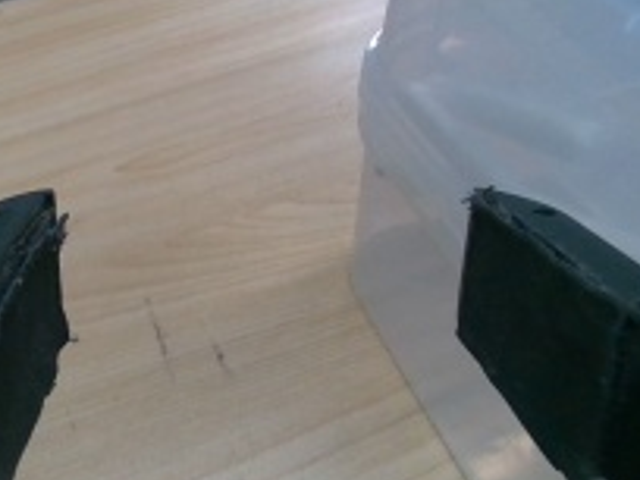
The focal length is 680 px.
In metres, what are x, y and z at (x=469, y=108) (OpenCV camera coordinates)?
(0.039, -0.036, 0.191)

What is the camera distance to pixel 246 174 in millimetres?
340

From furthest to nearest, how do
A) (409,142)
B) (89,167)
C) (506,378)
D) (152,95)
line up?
(152,95)
(89,167)
(409,142)
(506,378)

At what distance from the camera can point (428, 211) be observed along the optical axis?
0.215m

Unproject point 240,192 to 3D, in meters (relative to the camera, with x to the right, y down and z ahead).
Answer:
(-0.040, -0.023, 0.332)

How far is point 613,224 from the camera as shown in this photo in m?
0.161

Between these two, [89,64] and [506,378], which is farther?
[89,64]

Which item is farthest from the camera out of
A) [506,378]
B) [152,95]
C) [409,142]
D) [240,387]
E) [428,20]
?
[152,95]

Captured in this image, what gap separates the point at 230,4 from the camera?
1.403ft

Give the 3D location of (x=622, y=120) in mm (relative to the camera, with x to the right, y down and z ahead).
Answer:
(62, -25, 154)

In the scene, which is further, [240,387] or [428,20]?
[240,387]

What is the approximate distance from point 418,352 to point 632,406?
19.1 cm

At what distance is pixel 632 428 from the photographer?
80 millimetres

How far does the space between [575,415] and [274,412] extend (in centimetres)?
19.5

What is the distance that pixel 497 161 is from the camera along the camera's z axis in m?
0.188

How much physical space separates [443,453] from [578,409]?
191mm

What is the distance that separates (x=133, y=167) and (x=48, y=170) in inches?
1.73

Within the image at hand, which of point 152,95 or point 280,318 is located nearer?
point 280,318

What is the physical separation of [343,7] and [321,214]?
0.564 feet

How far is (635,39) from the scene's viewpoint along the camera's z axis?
14.4 cm

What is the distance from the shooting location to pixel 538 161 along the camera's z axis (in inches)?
7.00

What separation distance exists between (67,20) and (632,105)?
358mm

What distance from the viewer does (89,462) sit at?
24.6 cm
